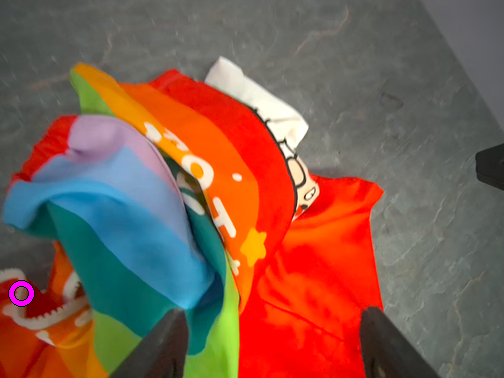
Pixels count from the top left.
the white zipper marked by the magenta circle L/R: Left
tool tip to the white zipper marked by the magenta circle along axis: 7 cm
